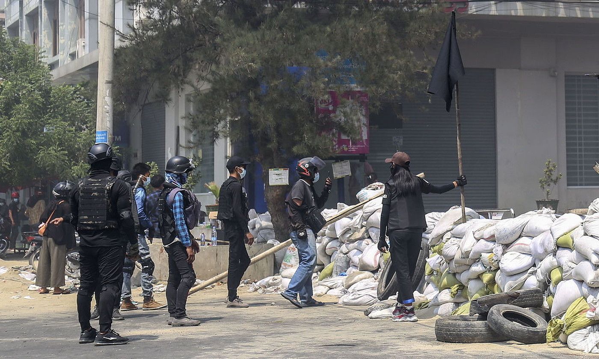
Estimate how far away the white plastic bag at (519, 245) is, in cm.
1561.7
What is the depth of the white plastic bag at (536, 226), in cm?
1553.1
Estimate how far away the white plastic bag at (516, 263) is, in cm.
1546.9
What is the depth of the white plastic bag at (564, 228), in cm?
1453.1
